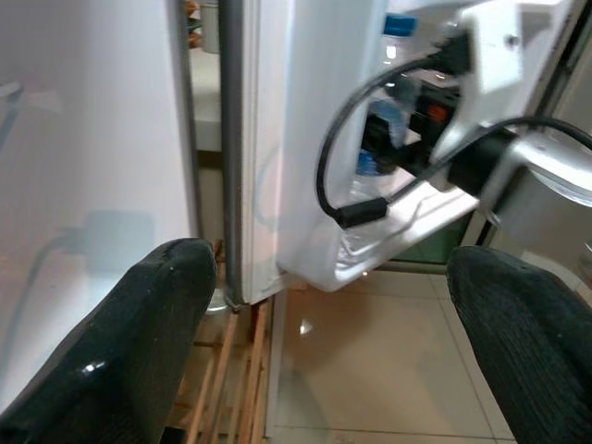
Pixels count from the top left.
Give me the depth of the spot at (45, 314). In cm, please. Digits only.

31.7

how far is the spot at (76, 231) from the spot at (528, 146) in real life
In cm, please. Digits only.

34.2

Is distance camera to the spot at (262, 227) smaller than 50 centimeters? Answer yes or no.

Yes

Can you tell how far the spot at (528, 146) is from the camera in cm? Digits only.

22.1

